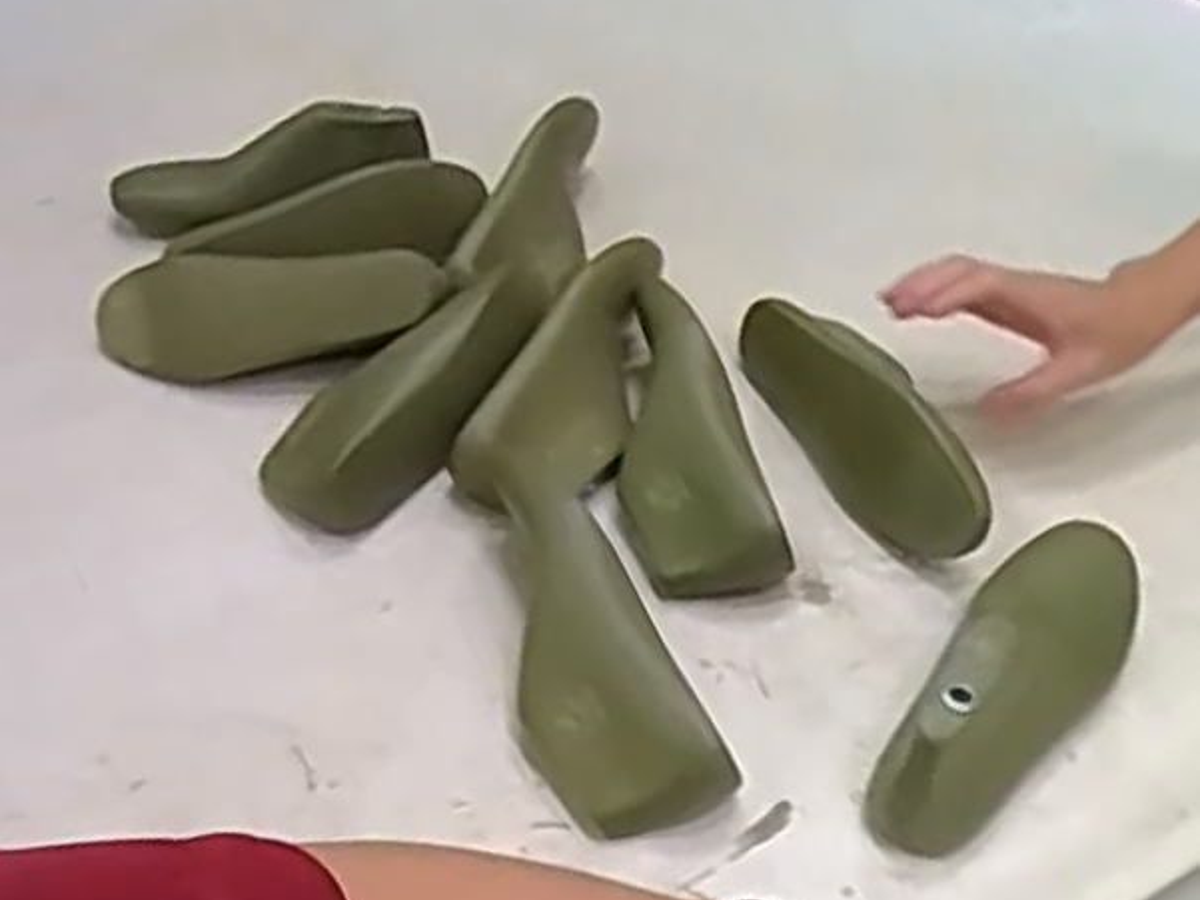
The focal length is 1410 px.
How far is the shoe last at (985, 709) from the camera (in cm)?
69.8
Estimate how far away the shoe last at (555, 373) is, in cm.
84.8
